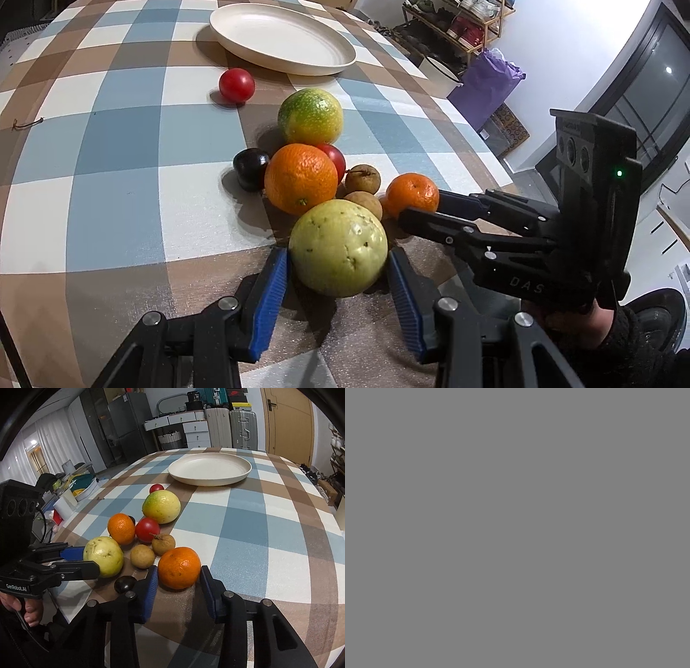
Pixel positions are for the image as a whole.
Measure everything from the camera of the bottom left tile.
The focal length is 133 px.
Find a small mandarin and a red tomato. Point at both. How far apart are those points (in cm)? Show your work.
Small mandarin: pixel (179, 568), depth ≈ 10.6 cm
Red tomato: pixel (148, 530), depth ≈ 15.8 cm
Offset across the image ≈ 5.1 cm
Depth offset = 15.8 − 10.6 = 5.2 cm
Distance = √(offset across the image² + depth offset²) = √(5.1² + 5.2²) = 7.3 cm
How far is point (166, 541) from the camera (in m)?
0.14
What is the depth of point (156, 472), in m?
0.35
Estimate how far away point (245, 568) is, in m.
0.13
